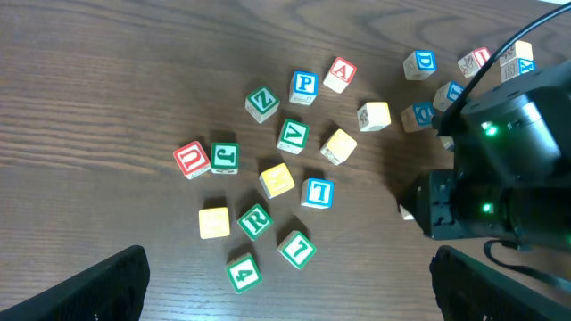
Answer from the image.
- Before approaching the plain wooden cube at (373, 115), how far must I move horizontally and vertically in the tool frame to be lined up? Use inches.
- 4.3 inches to the right / 1.5 inches down
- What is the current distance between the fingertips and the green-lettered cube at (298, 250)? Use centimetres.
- Around 23.2 centimetres
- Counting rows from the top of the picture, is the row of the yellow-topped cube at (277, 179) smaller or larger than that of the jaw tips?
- Smaller
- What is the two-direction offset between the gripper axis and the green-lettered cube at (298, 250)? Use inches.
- 0.5 inches to the right / 6.1 inches down
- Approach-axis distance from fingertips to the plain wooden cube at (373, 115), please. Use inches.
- Around 11.3 inches
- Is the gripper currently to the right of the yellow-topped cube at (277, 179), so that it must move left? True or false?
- True
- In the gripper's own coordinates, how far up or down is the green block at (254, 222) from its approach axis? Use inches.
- 5.0 inches down
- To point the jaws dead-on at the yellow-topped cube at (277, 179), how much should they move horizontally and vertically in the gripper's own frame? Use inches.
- 0.5 inches to the left / 3.6 inches down
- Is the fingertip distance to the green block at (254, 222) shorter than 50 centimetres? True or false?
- True
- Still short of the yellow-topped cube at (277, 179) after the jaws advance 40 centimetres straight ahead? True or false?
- False
